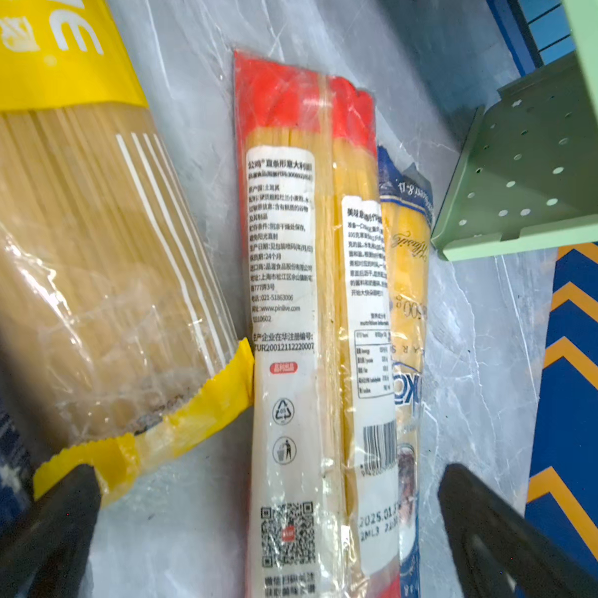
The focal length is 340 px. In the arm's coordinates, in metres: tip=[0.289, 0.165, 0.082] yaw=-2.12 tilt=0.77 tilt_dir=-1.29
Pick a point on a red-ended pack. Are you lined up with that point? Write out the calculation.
Red-ended pack: at (293, 289)
Going straight down, the gripper lands at: (209, 436)
Gap right in the image ~ 0.041 m
Gap up in the image ~ 0.054 m
Image right, in the arm's axes = (cos(yaw), sin(yaw)) = (cos(-2.12), sin(-2.12)) = (-0.522, -0.853)
Image up, in the arm's axes = (-sin(yaw), cos(yaw)) = (0.853, -0.522)
Move = gap right * image right + gap up * image up = 0.041 * (-0.522, -0.853) + 0.054 * (0.853, -0.522) = (0.025, -0.063) m
Target = tip + move = (0.289, 0.165) + (0.025, -0.063) = (0.314, 0.102) m
Distance to move = sqrt(0.025**2 + (-0.063)**2) = 0.068 m
Lined up (within 0.02 m)? 0.068 >= 0.02, so no
